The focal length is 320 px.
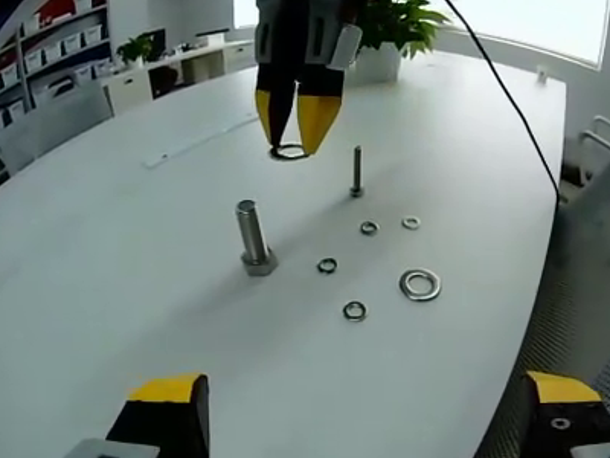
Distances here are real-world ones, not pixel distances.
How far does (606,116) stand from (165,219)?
240.8cm

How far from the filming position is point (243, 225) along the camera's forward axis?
260 mm

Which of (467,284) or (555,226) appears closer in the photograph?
(467,284)

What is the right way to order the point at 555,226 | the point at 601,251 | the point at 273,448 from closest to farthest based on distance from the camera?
the point at 273,448 → the point at 601,251 → the point at 555,226

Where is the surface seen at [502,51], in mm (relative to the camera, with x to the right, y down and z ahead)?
(1286, -1245, 1656)

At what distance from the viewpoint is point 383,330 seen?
0.225m

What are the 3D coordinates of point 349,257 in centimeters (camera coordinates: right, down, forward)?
(4.1, 2.6, 29.2)

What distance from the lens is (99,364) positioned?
0.212 meters

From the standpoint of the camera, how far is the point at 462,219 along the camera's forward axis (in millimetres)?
324

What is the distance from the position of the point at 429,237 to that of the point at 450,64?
1332 mm

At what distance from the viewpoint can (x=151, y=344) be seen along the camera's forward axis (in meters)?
0.229

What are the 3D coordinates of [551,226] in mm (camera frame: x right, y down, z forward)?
(288, -5, 301)

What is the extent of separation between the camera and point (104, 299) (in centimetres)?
27.0

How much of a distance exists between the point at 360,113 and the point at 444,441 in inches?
23.90

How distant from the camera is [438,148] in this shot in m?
0.477

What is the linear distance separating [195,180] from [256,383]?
32.3cm

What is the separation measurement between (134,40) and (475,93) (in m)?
2.978

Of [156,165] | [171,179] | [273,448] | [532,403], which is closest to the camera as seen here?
[532,403]

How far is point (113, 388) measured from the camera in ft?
0.641

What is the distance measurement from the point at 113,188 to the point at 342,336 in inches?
17.43

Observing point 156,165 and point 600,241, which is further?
point 156,165

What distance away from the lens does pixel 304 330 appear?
0.233m

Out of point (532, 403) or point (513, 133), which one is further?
point (513, 133)
